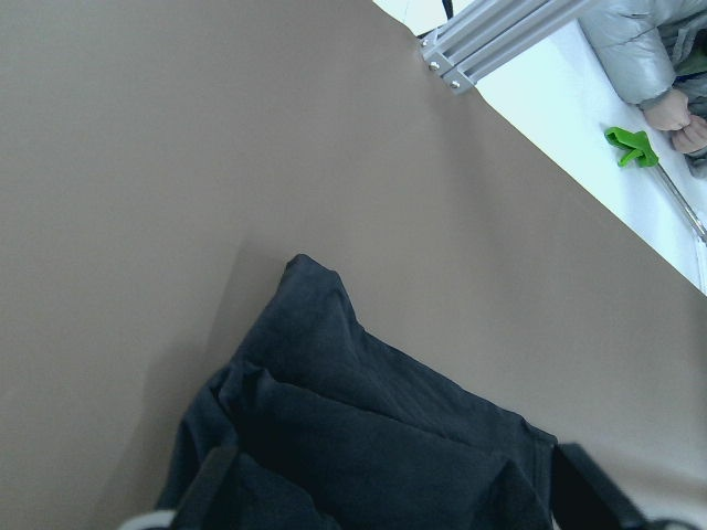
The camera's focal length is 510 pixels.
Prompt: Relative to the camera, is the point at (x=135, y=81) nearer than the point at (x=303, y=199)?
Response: Yes

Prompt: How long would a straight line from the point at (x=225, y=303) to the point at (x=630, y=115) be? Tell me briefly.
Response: Straight line: 113.0 cm.

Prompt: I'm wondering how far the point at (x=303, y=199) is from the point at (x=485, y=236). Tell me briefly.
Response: About 23.3 cm, straight-line.

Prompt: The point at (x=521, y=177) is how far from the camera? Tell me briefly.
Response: Around 63.5 cm.

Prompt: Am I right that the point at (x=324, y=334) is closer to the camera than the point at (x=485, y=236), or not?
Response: Yes

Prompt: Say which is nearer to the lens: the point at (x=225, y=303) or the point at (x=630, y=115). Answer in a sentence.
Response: The point at (x=225, y=303) sits closer.

